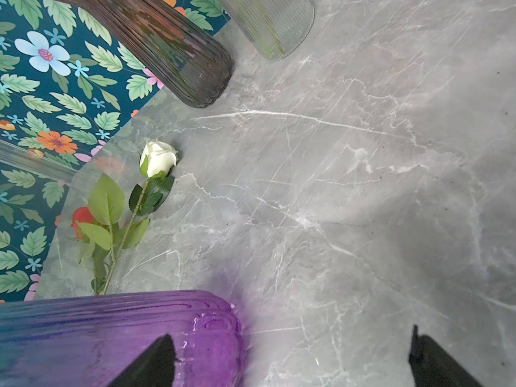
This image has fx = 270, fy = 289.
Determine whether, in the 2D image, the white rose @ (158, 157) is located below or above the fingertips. Above.
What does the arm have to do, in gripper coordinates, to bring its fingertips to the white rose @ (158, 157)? 0.191 metres to the left, 0.048 metres down, 0.321 metres forward.
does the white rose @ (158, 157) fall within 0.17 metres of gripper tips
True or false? False.
